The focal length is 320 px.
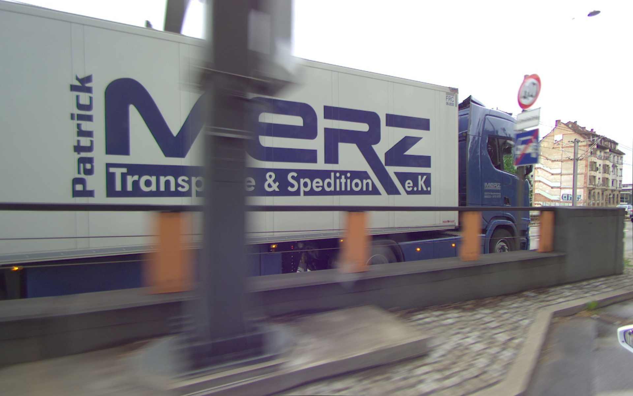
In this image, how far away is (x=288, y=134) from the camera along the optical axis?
204 inches

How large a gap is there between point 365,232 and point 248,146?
6.45 ft

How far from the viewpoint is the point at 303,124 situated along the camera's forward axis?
17.4 ft

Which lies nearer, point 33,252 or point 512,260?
point 33,252

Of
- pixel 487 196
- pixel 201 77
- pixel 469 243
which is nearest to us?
pixel 201 77

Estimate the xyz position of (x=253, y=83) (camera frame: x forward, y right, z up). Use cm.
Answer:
(230, -47, 80)

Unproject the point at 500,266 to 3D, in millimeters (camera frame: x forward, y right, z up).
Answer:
(4853, 2715, -943)

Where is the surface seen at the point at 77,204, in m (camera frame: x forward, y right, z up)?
(2.55, -1.90, -0.03)

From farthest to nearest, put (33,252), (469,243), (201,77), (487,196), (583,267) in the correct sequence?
(487,196) > (583,267) > (469,243) > (33,252) > (201,77)

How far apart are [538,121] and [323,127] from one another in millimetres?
3651

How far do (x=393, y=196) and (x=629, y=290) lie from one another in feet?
13.2

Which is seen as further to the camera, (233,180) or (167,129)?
(167,129)

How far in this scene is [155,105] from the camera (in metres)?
4.29

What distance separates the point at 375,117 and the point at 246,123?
4.03m

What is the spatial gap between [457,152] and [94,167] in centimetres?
664

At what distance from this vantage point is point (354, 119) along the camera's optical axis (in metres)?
5.70

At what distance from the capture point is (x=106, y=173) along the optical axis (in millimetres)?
4087

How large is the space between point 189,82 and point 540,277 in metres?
5.76

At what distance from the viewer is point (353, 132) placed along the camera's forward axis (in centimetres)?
573

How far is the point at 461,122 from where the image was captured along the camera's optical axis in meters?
7.24

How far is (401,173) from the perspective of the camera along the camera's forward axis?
6252 mm

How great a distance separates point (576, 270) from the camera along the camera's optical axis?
18.4ft

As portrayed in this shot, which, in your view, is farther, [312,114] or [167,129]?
[312,114]
